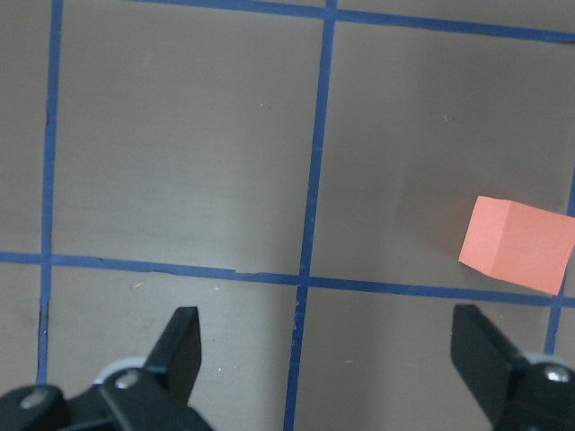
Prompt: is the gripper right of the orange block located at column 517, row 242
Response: nope

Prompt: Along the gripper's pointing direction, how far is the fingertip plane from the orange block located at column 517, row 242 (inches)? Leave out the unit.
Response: 6.8

